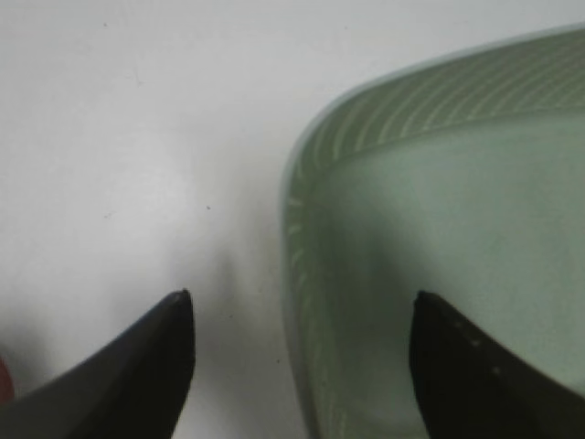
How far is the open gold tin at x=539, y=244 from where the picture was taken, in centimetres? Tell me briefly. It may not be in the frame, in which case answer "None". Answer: None
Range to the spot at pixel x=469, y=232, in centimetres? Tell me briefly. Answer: The spot at pixel x=469, y=232 sits about 20.2 centimetres away.
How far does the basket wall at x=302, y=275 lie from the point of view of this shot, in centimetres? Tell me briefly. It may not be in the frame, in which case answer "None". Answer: That's 19.3 centimetres.
